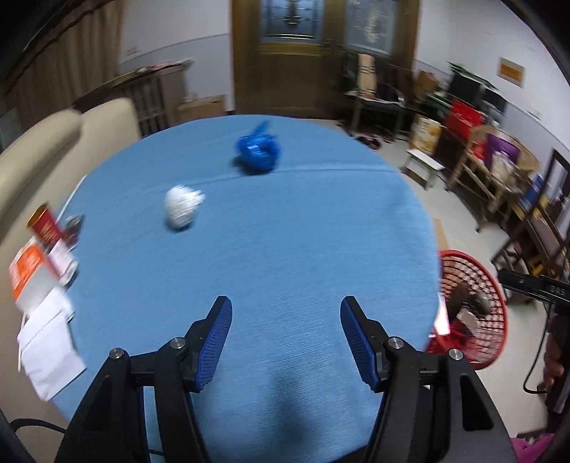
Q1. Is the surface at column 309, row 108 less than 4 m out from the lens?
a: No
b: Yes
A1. b

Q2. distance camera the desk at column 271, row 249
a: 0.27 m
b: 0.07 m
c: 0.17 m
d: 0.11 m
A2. a

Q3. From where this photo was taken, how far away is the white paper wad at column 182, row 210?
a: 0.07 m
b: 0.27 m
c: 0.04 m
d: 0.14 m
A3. b

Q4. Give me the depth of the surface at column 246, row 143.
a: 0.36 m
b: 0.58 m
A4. a

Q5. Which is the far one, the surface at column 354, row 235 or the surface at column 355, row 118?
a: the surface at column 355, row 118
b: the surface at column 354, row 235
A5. a

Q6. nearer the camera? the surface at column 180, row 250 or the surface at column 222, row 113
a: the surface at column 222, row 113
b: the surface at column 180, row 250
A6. b

